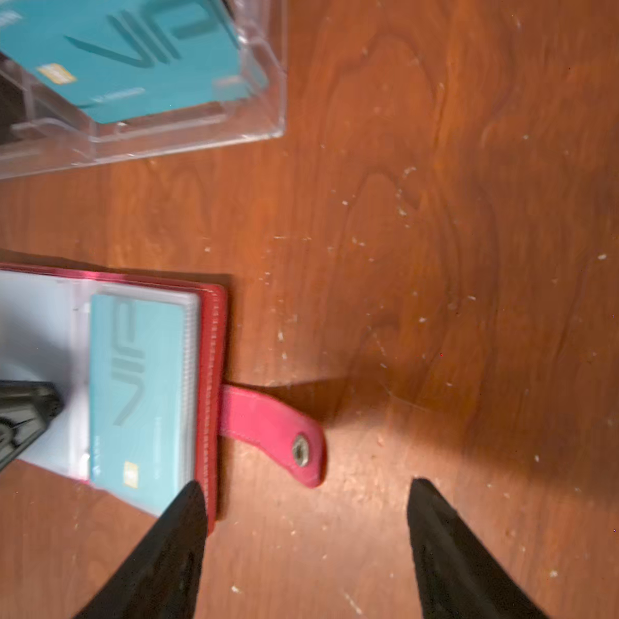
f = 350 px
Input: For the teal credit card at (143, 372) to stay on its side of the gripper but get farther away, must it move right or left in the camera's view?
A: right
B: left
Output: B: left
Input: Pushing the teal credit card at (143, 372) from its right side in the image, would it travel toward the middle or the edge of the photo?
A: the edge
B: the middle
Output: A: the edge
